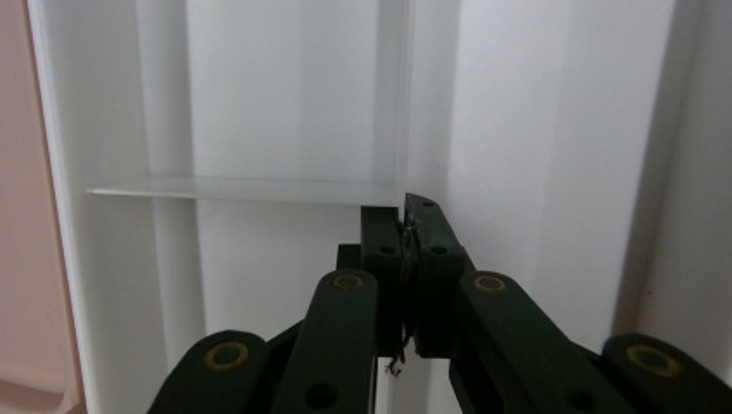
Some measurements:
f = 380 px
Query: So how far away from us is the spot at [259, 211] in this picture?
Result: 0.172 m
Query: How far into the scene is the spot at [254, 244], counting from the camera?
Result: 0.175 m
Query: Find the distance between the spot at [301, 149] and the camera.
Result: 0.167 m
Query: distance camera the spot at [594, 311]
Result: 0.169 m
